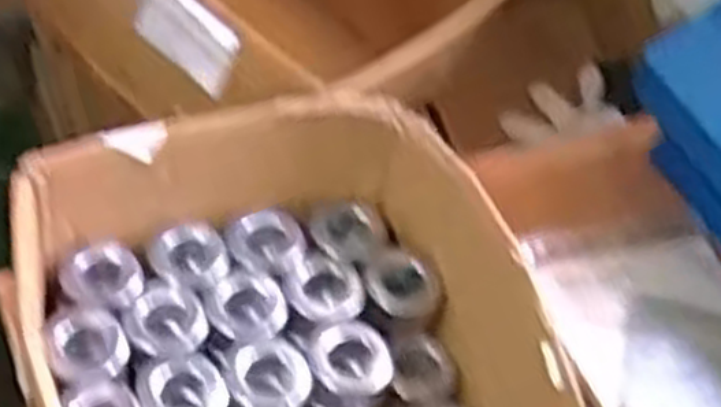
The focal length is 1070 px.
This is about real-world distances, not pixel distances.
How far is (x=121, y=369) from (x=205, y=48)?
0.846 ft

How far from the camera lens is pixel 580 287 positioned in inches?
37.08

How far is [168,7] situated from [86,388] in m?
0.30

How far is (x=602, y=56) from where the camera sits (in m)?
1.34

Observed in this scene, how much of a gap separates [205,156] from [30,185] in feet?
0.47

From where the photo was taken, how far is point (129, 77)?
103.0 cm

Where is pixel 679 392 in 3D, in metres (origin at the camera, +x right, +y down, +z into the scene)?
(0.245, 0.148, 0.872)

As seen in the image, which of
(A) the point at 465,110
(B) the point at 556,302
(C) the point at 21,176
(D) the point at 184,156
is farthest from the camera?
(A) the point at 465,110

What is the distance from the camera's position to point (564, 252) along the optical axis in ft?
3.18

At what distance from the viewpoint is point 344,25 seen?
127.6 centimetres

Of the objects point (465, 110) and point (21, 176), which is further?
point (465, 110)

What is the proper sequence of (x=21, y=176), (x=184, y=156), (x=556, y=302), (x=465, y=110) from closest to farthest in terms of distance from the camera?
(x=21, y=176) → (x=184, y=156) → (x=556, y=302) → (x=465, y=110)

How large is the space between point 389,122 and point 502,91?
1.857 ft

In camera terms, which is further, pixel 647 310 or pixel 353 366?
pixel 647 310

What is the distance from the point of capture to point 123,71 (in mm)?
1032

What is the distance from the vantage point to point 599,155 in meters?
1.09

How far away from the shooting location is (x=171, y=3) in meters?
0.83

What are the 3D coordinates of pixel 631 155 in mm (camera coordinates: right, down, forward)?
(257, -44, 1093)

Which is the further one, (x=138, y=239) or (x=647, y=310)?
(x=647, y=310)

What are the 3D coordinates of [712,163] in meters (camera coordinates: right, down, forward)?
(0.273, -0.029, 0.903)

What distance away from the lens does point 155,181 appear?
0.82m

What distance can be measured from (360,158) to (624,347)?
0.875ft

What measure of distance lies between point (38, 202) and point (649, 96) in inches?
20.02
